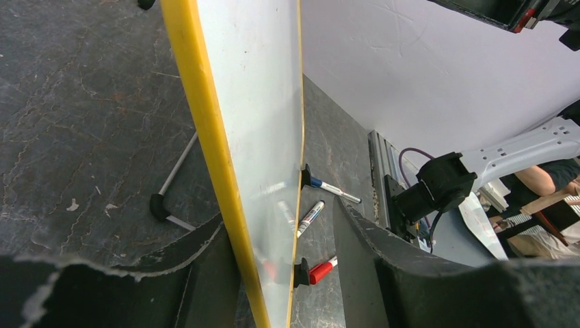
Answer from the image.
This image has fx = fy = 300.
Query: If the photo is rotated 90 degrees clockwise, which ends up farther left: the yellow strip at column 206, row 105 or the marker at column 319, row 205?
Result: the marker
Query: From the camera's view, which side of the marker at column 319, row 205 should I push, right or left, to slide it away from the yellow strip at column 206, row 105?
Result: left
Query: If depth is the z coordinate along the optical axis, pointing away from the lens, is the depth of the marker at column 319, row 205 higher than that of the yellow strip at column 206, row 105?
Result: yes
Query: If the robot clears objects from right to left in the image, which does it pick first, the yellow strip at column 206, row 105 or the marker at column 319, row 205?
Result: the marker
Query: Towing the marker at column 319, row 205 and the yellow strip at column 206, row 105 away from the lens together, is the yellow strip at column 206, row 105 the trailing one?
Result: yes
